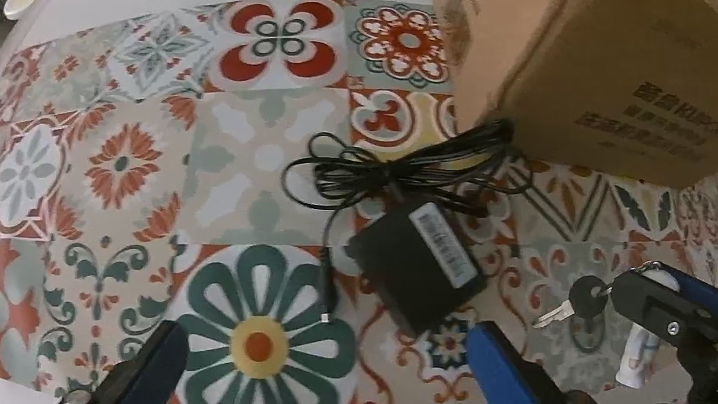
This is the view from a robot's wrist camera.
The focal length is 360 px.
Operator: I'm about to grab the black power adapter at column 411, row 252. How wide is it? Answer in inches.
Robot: Looks like 1.7 inches.
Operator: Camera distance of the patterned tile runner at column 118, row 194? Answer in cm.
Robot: The patterned tile runner at column 118, row 194 sits about 18.8 centimetres away.
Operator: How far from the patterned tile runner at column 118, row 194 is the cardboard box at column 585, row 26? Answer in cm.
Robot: Around 24.4 centimetres.
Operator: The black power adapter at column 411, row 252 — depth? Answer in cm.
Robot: The camera is 14.8 centimetres from the black power adapter at column 411, row 252.
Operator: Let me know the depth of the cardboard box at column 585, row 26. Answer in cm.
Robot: Maybe 9.5 centimetres.
